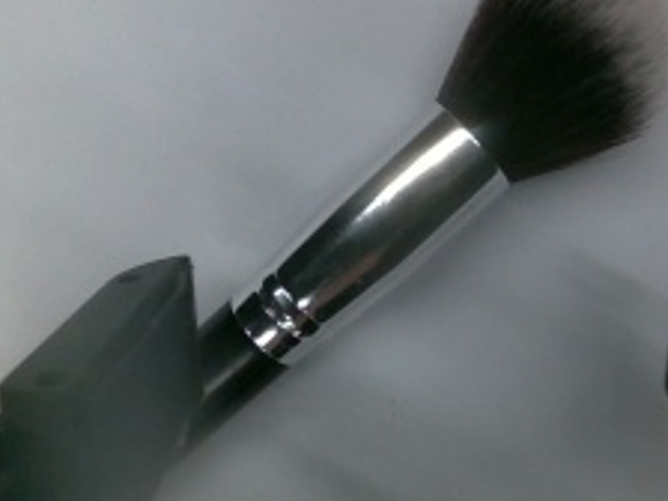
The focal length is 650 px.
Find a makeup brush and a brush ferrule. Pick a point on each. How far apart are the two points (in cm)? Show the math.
Makeup brush: at (553, 84), depth: about 9.9 cm
Brush ferrule: at (433, 186), depth: about 10.6 cm
Gap in the image plane: about 2.3 cm
Depth gap = 10.6 - 9.9 = 0.7 cm
Straight-line distance = sqrt(gap in the image plane^2 + depth gap^2) = sqrt(2.3^2 + 0.7^2) = 2.4 cm
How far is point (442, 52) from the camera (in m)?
0.122
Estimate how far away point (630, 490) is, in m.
0.125
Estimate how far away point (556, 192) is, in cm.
12.2
